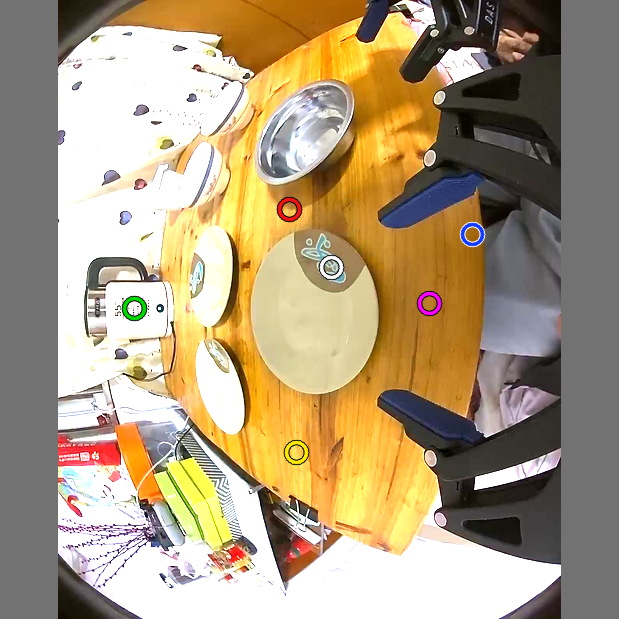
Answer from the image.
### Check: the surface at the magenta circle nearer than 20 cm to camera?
yes

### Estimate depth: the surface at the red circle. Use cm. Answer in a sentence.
The camera is separated from the surface at the red circle by 23.8 cm.

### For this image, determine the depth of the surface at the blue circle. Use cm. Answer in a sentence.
The camera is separated from the surface at the blue circle by 13.2 cm.

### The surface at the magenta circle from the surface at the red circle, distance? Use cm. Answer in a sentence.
Between the surface at the magenta circle and the surface at the red circle, the distance is 17.2 cm.

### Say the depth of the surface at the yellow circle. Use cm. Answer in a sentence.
From the viewpoint of this photo, the surface at the yellow circle is 24.9 cm away.

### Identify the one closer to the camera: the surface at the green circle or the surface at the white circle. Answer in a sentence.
Comparing how far the surface at the green circle and the surface at the white circle are from the camera, the nearer is the surface at the white circle.

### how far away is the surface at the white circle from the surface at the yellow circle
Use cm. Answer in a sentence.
The 3D distance between the surface at the yellow circle and the surface at the white circle comes to 21.7 cm.

